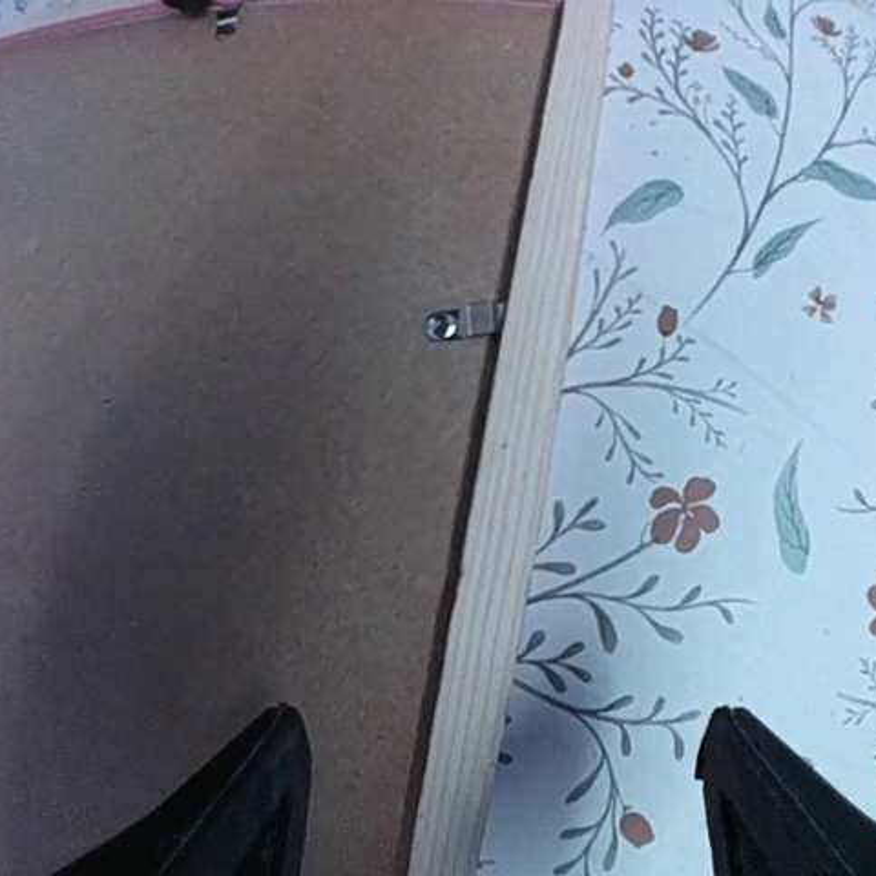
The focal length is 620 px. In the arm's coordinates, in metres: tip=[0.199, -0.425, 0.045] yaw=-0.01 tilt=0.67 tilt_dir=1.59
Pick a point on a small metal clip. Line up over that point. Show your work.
Small metal clip: pixel (469, 320)
Spot straight below the gripper: (510, 697)
Offset right in the image ≈ -0.009 m
Offset up in the image ≈ 0.089 m
Image right, in the arm's axes = (cos(yaw), sin(yaw)) = (cos(-0.01), sin(-0.01)) = (1.000, -0.010)
Image up, in the arm's axes = (-sin(yaw), cos(yaw)) = (0.010, 1.000)
Move = offset right × image right + offset up × image up = -0.009 × (1.000, -0.010) + 0.089 × (0.010, 1.000) = (-0.008, 0.089) m
Goal = tip + move = (0.199, -0.425) + (-0.008, 0.089) = (0.191, -0.336) m
Distance to move = √((-0.008)² + 0.089²) = 0.089 m
Already lined up (within 0.02 m)? 0.089 ≥ 0.02, so no
